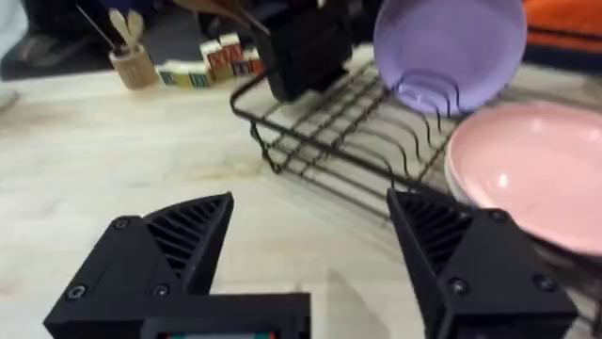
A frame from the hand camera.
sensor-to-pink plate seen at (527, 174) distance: 0.328 m
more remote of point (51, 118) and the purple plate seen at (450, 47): point (51, 118)
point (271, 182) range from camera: 0.404 m
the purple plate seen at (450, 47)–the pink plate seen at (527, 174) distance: 0.184 m
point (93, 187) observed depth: 0.434 m
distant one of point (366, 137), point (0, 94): point (0, 94)
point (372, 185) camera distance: 0.380 m
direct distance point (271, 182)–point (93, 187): 0.230 m
